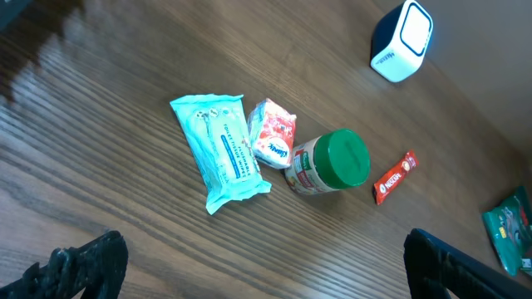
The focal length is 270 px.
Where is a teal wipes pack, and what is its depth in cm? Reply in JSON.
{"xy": [209, 113], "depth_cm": 28.5}
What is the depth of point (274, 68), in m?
0.39
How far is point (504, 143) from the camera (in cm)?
81.5
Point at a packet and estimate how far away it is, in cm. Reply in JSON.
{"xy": [270, 120], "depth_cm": 31.8}
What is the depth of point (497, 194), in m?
0.69
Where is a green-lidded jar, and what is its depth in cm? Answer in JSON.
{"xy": [329, 167], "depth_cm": 28.4}
